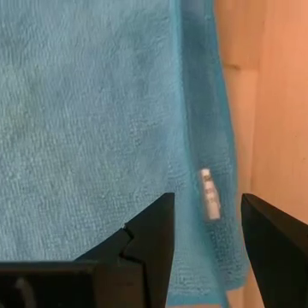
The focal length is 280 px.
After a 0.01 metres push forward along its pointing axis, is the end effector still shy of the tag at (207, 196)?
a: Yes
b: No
a
